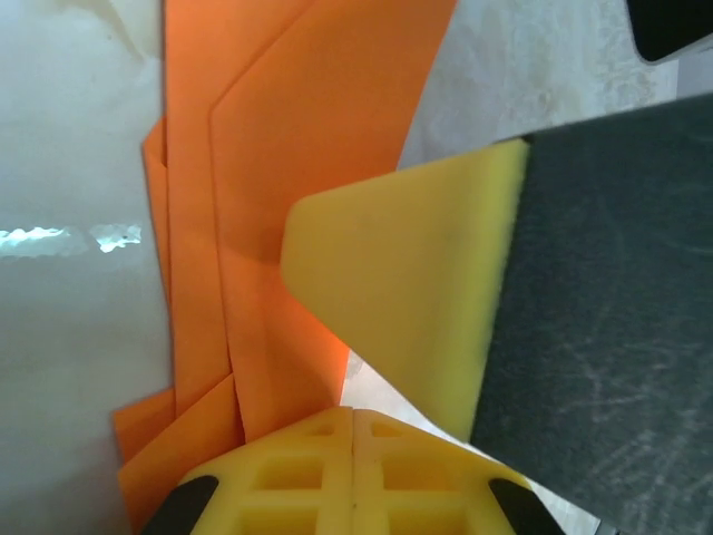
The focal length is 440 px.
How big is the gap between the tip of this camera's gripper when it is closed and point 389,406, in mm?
24

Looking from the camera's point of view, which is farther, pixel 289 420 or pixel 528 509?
pixel 289 420

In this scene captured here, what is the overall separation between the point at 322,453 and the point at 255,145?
5.4 cm

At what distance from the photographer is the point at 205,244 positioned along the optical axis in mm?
72

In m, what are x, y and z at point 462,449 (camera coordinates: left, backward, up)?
(-0.019, -0.073, -0.030)

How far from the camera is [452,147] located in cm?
13.0

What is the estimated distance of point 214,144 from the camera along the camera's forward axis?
72 mm

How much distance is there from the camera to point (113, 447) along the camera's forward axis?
0.064m

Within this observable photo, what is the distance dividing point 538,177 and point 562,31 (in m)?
0.201

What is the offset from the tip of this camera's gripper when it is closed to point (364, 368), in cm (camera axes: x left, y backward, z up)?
(-0.3, -1.3, 1.1)

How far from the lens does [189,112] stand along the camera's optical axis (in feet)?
0.226

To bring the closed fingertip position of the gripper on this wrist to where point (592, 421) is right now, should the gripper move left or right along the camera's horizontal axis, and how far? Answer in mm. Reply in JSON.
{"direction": "right", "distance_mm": 21}

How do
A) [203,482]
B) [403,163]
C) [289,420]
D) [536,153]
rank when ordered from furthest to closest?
[403,163], [289,420], [203,482], [536,153]

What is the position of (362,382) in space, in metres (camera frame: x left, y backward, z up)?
(-0.003, -0.107, -0.027)

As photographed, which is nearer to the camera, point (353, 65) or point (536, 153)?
point (536, 153)

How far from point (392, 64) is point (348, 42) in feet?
0.051

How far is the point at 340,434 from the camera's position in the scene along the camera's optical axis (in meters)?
0.078

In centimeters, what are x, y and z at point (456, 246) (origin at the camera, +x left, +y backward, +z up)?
(-1.0, -4.2, 0.2)

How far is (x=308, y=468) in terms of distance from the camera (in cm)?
7.2

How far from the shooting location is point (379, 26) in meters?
0.099

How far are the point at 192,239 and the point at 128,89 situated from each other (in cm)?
2.3

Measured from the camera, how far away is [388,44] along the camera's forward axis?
0.102 m

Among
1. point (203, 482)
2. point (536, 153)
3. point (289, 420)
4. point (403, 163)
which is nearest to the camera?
point (536, 153)

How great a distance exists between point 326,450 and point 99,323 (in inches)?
1.57

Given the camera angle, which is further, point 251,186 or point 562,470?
point 251,186

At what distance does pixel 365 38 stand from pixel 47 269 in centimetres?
7.8

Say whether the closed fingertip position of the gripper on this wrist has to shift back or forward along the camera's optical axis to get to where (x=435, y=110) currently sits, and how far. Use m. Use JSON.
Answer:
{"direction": "forward", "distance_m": 0.028}
